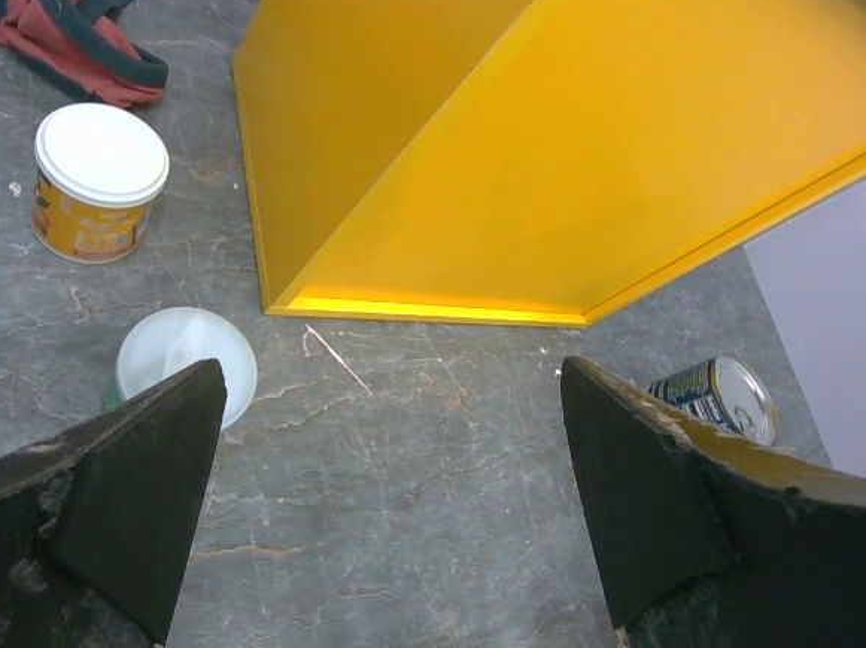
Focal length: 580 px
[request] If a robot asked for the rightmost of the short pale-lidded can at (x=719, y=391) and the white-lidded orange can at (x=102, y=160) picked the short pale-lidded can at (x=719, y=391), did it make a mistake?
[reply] No.
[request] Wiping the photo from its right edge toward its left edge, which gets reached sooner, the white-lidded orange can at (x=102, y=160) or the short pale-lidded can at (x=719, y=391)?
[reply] The short pale-lidded can.
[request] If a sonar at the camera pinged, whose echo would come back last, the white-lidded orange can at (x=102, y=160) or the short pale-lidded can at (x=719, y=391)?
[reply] The short pale-lidded can.
